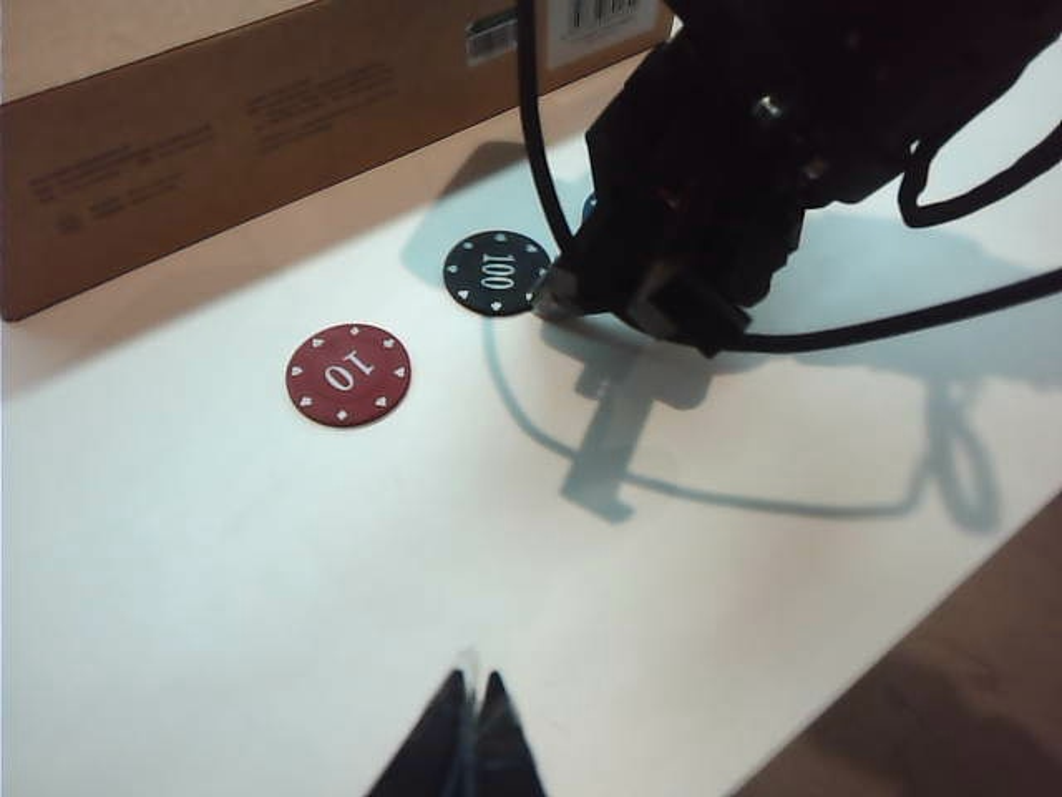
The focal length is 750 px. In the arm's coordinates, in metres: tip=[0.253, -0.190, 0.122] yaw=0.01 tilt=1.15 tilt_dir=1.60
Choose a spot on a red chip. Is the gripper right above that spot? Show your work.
Red chip: pixel (349, 374)
Spot straight below the gripper: below the picture
Error right in the picture ≈ -0.056 m
Error up in the picture ≈ 0.121 m
Picture right, in the arm's axes = (cos(yaw), sin(yaw)) = (cos(0.01), sin(0.01)) = (1.000, 0.010)
Picture up, in the arm's axes = (-sin(yaw), cos(yaw)) = (-0.010, 1.000)
Move = error right × picture right + error up × picture up = -0.056 × (1.000, 0.010) + 0.121 × (-0.010, 1.000) = (-0.057, 0.120) m
Target = tip + move = (0.253, -0.190) + (-0.057, 0.120) = (0.196, -0.070) m
Length of the move = √((-0.057)² + 0.120²) = 0.133 m
Lined up (within 0.02 m)? 0.133 ≥ 0.02, so no
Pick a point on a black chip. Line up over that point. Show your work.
Black chip: pixel (492, 269)
Spot straight below the gripper: below the picture
Error right in the picture ≈ -0.013 m
Error up in the picture ≈ 0.169 m
Picture right, in the arm's axes = (cos(yaw), sin(yaw)) = (cos(0.01), sin(0.01)) = (1.000, 0.010)
Picture up, in the arm's axes = (-sin(yaw), cos(yaw)) = (-0.010, 1.000)
Move = error right × picture right + error up × picture up = -0.013 × (1.000, 0.010) + 0.169 × (-0.010, 1.000) = (-0.015, 0.169) m
Target = tip + move = (0.253, -0.190) + (-0.015, 0.169) = (0.238, -0.021) m
Length of the move = √((-0.015)² + 0.169²) = 0.170 m
Lined up before moving (within 0.02 m)? 0.170 ≥ 0.02, so no
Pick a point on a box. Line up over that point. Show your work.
Box: pixel (130, 161)
Spot straight below the gripper: below the picture
Error right in the picture ≈ -0.122 m
Error up in the picture ≈ 0.169 m
Picture right, in the arm's axes = (cos(yaw), sin(yaw)) = (cos(0.01), sin(0.01)) = (1.000, 0.010)
Picture up, in the arm's axes = (-sin(yaw), cos(yaw)) = (-0.010, 1.000)
Move = error right × picture right + error up × picture up = -0.122 × (1.000, 0.010) + 0.169 × (-0.010, 1.000) = (-0.124, 0.168) m
Target = tip + move = (0.253, -0.190) + (-0.124, 0.168) = (0.129, -0.022) m
Length of the move = √((-0.124)² + 0.168²) = 0.209 m
Lined up before moving (within 0.02 m)? 0.209 ≥ 0.02, so no
